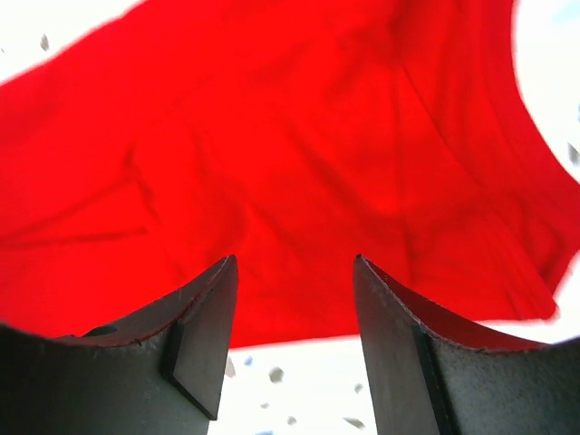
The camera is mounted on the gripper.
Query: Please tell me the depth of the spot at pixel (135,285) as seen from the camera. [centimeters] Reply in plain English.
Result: The z-distance from the camera to the spot at pixel (135,285) is 28.3 centimeters.
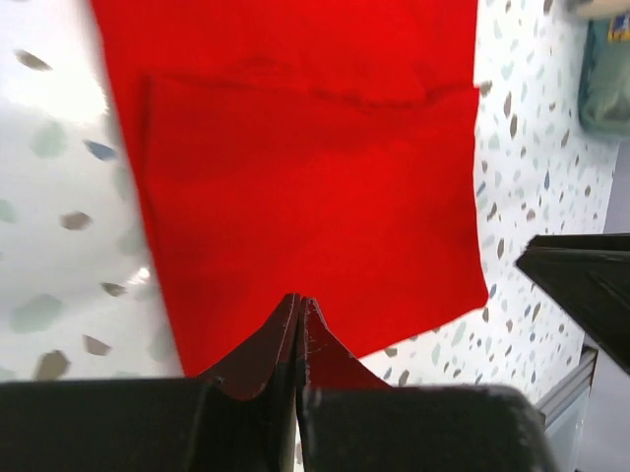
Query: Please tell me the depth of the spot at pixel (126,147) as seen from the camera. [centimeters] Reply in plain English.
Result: The z-distance from the camera to the spot at pixel (126,147) is 16.5 centimeters.
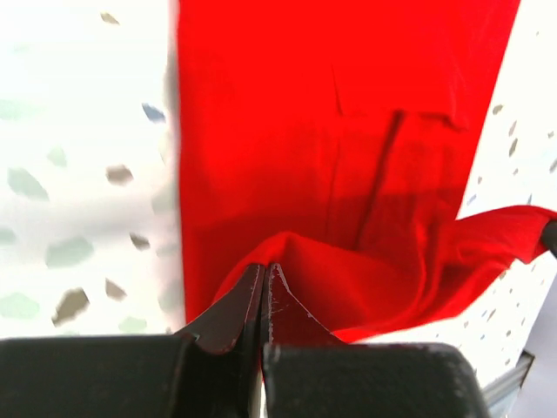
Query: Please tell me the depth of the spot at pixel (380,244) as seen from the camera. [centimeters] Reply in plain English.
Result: The z-distance from the camera to the spot at pixel (380,244) is 23.2 centimeters.
